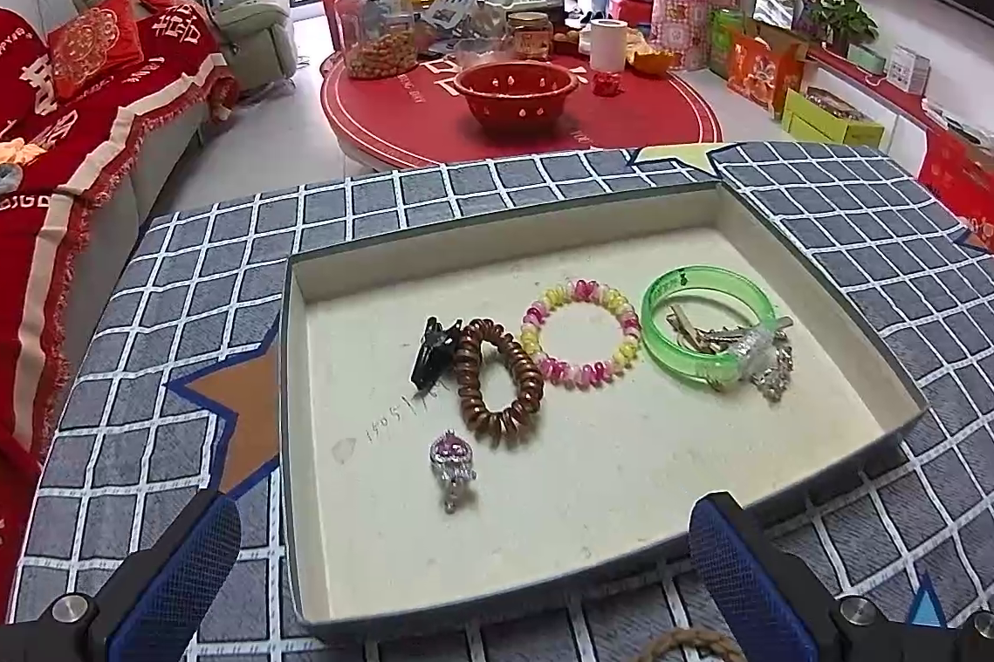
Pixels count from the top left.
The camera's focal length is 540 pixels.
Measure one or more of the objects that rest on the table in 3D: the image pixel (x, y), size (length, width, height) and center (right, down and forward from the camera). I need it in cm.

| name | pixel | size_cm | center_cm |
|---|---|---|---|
| brown braided bracelet | [512, 422] | [5.5, 3.7, 2.7] | [0.0, 2.4, 25.0] |

